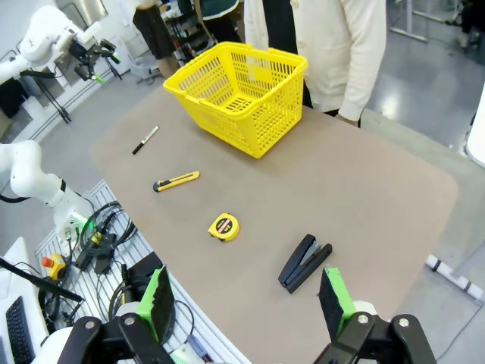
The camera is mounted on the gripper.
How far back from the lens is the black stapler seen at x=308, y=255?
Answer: 513 mm.
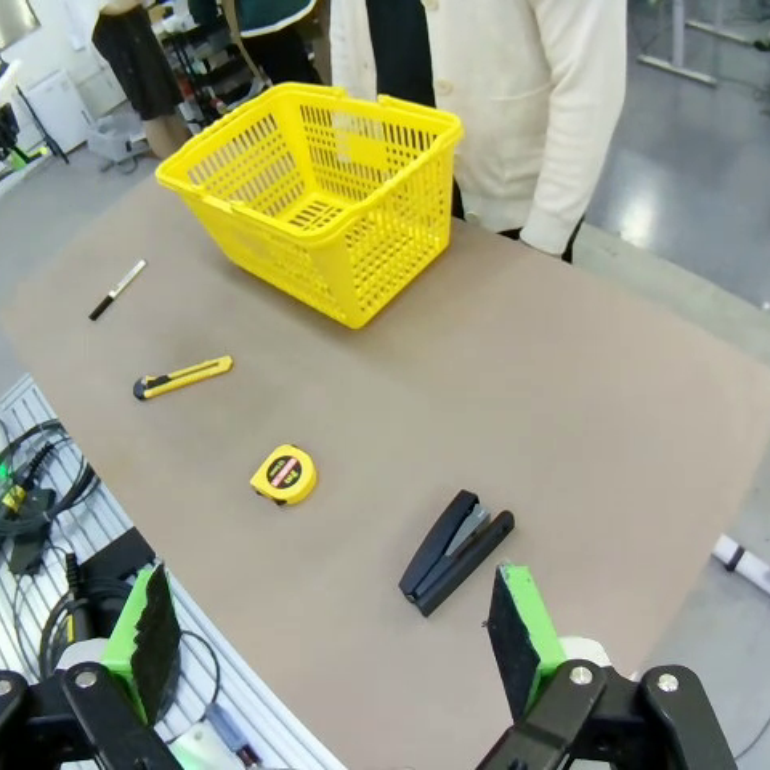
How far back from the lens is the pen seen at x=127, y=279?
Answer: 932 mm.
